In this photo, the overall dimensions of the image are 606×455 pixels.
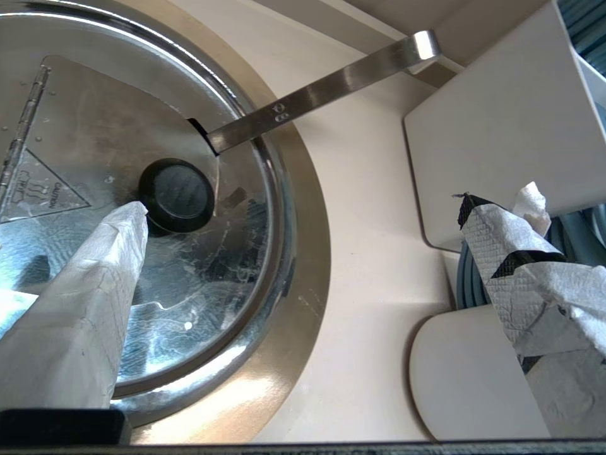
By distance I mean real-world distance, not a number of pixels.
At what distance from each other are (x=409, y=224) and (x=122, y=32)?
0.834 ft

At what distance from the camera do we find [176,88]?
0.806ft

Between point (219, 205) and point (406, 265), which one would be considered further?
point (406, 265)

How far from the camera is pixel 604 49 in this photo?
28.9 centimetres

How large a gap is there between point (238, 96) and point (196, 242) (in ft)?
0.36

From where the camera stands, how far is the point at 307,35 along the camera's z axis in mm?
351

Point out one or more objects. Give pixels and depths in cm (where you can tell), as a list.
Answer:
- slanting ladle handle [310, 95]
- black knob [177, 194]: 20.7 cm
- lid [77, 119]: 20.2 cm

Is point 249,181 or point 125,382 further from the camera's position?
point 249,181

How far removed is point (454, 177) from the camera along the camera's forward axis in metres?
0.33

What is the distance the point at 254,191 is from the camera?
25.5cm

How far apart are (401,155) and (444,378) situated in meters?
0.20

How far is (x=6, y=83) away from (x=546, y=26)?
0.34m

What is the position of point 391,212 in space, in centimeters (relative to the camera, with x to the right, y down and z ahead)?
(7.2, -1.2, 34.2)

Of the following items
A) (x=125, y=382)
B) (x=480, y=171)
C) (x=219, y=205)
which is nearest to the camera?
(x=125, y=382)

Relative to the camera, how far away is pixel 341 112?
0.34 metres

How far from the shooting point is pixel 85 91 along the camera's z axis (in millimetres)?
209

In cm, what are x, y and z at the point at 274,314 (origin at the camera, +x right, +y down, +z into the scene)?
(-1.7, 5.0, 23.5)

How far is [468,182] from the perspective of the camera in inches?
12.72
